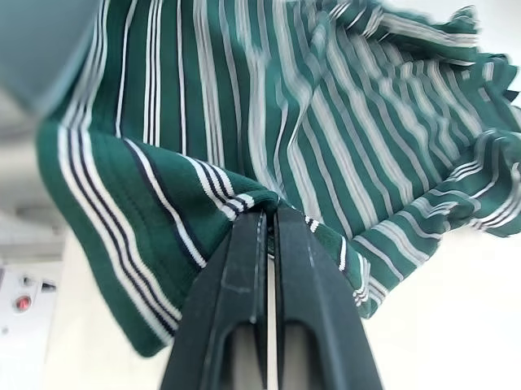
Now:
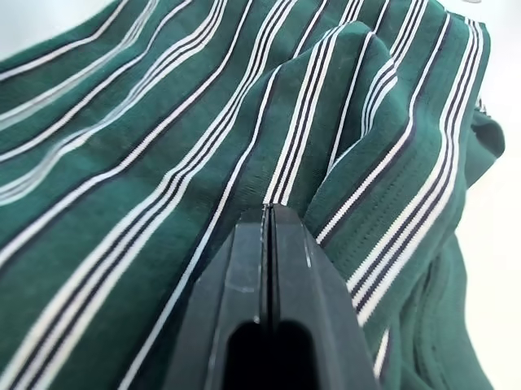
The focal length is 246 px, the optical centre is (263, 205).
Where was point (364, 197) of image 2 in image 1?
[469, 178]
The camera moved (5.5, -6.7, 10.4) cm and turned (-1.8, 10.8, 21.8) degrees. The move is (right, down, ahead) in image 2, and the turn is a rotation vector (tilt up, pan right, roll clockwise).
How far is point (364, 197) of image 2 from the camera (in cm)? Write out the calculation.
Match in image 1: (469, 178)
Lens distortion: small
Without the rotation = (469, 178) rotated by (1.8, -10.8, -21.8) degrees = (380, 116)
Parallax in y = 116 − 197 = -81 px
Pixels from centre = 116 − 205 = -89 px
Depth = (focal length × move down − pixels from centre × move ahead) / parallax = (246 × (-6.7) − (-89) × 10.4) / (-81) = (-1648.2 − (-925.6)) / (-81) = -722.6 / (-81) = 8.9 cm
